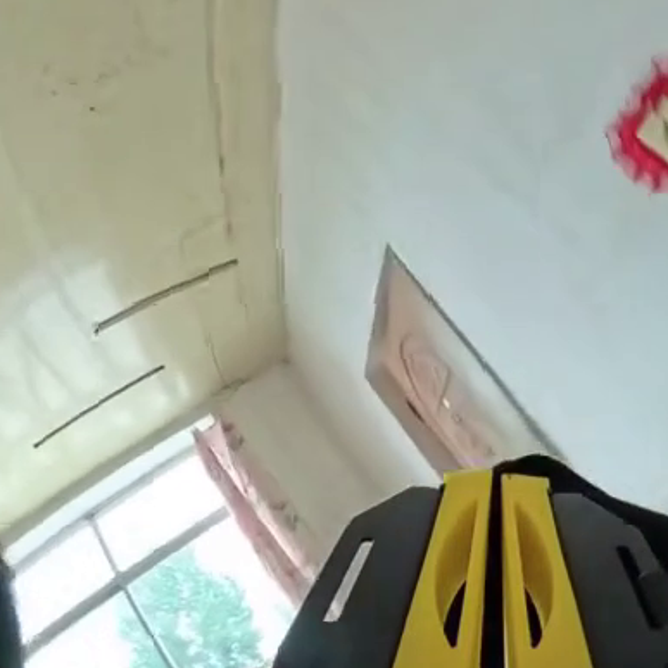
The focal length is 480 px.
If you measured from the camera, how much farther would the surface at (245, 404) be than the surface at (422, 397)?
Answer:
around 1.43 meters
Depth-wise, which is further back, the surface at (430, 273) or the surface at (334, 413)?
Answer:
the surface at (334, 413)
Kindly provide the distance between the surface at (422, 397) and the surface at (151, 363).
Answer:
around 1.81 meters
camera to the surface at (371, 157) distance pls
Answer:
around 1.69 meters
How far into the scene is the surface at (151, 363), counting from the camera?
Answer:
around 3.04 meters
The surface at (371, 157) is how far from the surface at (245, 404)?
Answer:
around 2.24 meters
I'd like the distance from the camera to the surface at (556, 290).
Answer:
around 1.10 meters
